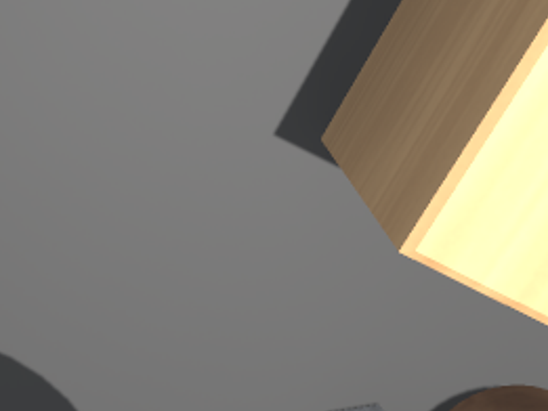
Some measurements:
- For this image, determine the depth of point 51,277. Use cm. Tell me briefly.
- It's roughly 16.7 centimeters from the lens.
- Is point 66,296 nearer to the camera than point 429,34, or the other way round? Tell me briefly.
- Closer: point 429,34
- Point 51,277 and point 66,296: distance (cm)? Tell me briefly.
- approx 0.4 centimeters
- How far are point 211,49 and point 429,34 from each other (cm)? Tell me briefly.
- Roughly 3.2 centimeters in a straight line.
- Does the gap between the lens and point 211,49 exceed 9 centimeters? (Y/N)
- Y
